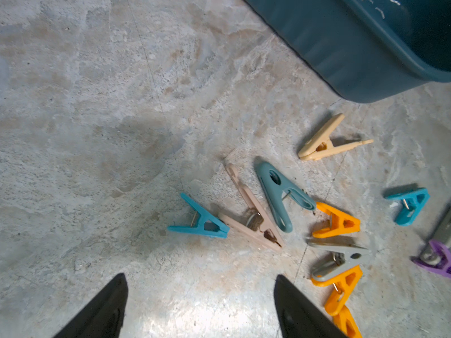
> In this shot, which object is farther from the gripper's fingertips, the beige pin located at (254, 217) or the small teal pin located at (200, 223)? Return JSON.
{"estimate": "beige pin"}
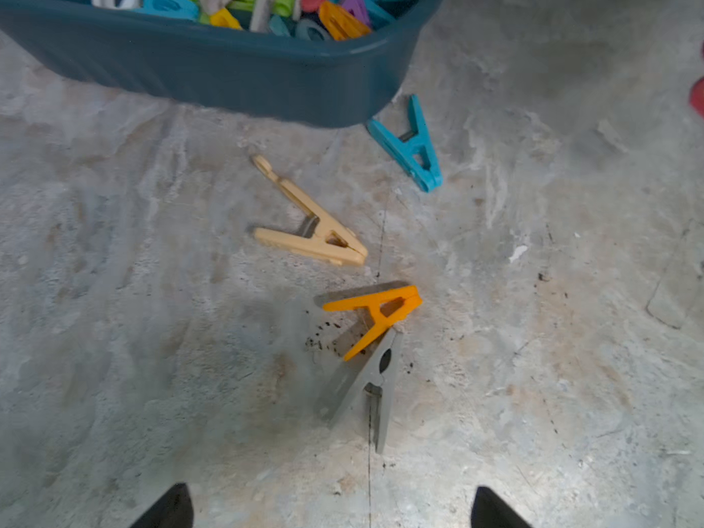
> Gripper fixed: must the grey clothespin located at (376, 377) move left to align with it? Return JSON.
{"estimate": true}
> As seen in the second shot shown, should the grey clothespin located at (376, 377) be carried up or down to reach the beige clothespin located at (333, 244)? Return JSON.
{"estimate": "up"}
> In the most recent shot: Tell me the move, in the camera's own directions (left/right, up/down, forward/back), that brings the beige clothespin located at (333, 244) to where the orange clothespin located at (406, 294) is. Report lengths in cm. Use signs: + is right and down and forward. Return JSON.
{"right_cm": 3.7, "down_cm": 2.5, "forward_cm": -0.9}
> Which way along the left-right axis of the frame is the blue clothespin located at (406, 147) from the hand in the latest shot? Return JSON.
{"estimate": "right"}
